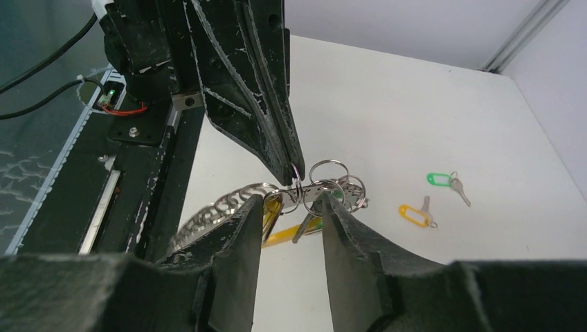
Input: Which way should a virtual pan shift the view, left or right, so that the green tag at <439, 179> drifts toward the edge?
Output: left
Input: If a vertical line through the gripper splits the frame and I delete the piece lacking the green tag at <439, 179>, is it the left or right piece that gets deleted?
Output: left
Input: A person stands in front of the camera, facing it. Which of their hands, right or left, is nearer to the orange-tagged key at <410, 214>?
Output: left
